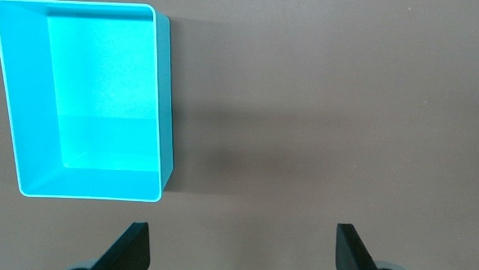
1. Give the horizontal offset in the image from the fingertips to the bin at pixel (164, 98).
6.4in to the left to line up with the bin at pixel (164, 98).
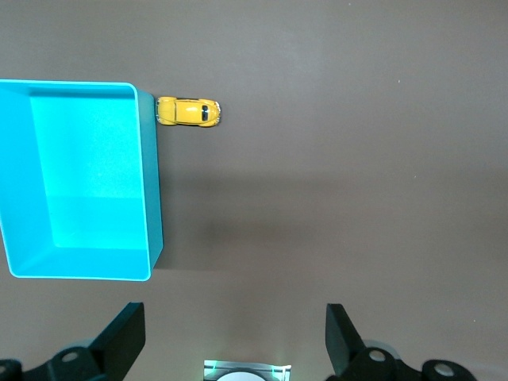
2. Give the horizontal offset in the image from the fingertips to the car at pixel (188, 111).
4.1in to the left to line up with the car at pixel (188, 111).
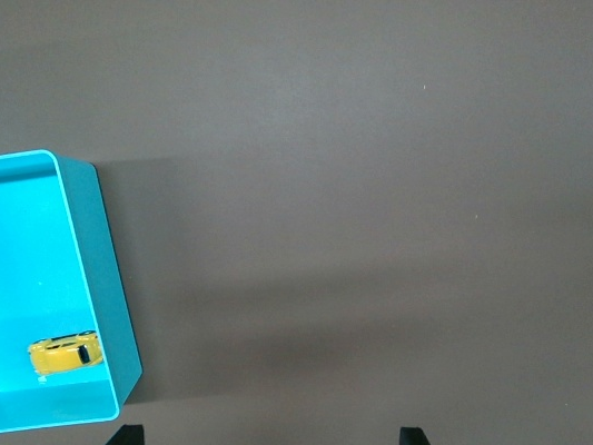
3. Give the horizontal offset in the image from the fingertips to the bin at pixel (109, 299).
9.1in to the left to line up with the bin at pixel (109, 299).
